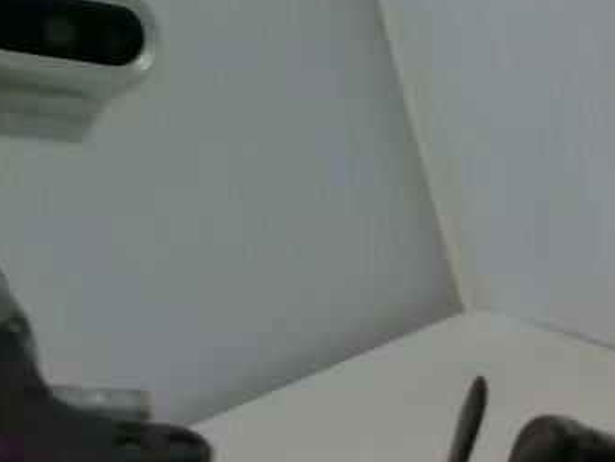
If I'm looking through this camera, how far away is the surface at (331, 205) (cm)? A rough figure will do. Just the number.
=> 81
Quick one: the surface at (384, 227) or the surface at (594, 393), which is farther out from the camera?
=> surface at (384, 227)
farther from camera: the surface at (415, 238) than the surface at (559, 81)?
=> yes
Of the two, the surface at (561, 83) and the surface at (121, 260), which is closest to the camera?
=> surface at (561, 83)
